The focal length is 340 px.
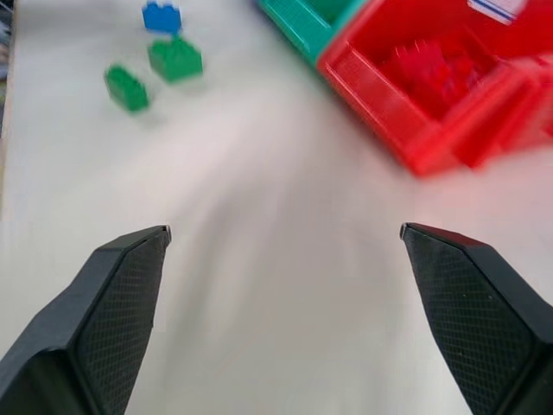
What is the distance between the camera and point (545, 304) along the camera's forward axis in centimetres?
6.1

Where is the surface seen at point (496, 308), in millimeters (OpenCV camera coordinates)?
(43, 19, 64)

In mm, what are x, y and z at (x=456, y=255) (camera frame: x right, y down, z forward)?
(42, 11, 76)

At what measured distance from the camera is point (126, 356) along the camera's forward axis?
70mm

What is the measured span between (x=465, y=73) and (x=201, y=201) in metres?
0.17

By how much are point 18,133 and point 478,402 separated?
28.6 cm

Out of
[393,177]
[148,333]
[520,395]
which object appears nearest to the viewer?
[520,395]

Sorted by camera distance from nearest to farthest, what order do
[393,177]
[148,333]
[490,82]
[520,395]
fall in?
[520,395] < [148,333] < [490,82] < [393,177]

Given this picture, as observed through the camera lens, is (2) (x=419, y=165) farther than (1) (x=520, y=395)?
Yes

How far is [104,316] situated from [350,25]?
0.24 metres

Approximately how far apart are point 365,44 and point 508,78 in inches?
4.16

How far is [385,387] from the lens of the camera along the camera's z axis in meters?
0.13

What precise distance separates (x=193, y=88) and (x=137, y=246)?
22.6 centimetres

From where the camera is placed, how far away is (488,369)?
65 millimetres

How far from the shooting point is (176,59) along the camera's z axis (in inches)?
10.30

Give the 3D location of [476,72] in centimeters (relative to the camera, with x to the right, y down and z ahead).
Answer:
(12.5, -8.1, 20.5)

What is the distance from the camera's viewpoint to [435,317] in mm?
84

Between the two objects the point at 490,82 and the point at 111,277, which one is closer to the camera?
the point at 111,277

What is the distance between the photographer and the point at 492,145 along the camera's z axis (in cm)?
19.2

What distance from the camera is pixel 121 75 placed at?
238 millimetres

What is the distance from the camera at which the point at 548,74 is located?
0.553 ft

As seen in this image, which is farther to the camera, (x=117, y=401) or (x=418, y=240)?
(x=418, y=240)

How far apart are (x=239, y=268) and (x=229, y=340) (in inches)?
1.44
